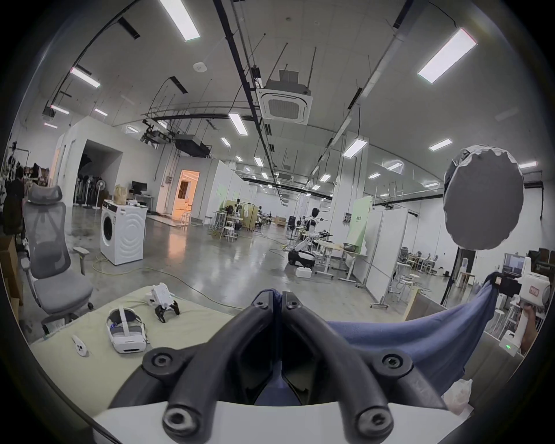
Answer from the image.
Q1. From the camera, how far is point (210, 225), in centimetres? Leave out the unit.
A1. 654

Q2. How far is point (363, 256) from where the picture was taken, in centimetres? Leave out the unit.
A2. 368

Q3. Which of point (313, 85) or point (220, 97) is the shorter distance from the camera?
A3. point (313, 85)

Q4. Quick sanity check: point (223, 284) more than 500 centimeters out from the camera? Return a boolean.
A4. false

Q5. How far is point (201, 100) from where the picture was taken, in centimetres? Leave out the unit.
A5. 497

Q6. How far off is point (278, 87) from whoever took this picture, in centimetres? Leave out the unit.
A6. 228

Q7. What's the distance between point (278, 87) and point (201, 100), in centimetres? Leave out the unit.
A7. 485

